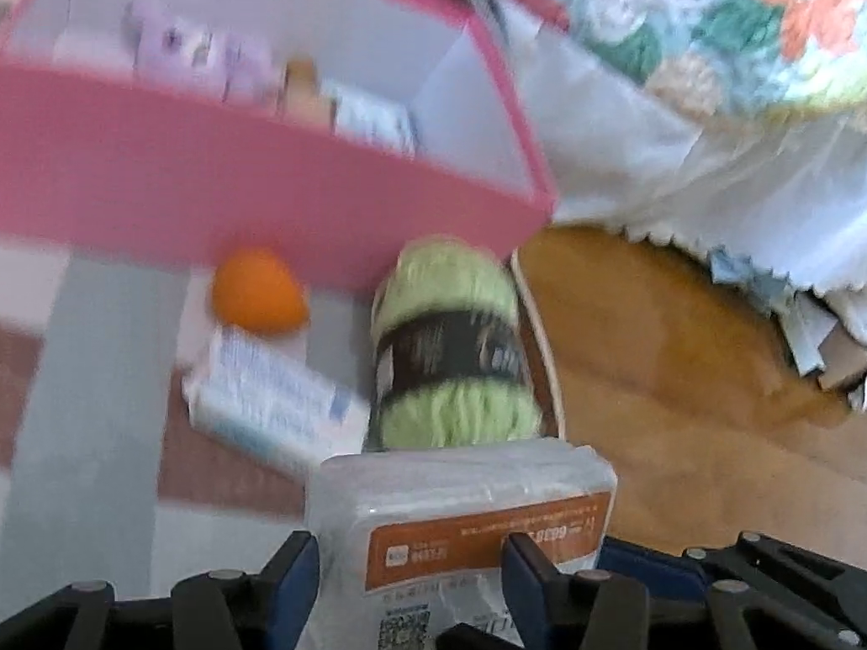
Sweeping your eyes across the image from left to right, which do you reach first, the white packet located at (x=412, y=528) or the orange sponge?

The orange sponge.

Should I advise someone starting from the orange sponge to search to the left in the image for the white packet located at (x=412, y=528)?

No.

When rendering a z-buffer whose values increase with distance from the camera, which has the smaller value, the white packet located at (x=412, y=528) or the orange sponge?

The white packet.

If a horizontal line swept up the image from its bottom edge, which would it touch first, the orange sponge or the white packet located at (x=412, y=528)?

The white packet.

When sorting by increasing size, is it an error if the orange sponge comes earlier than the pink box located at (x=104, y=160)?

No.

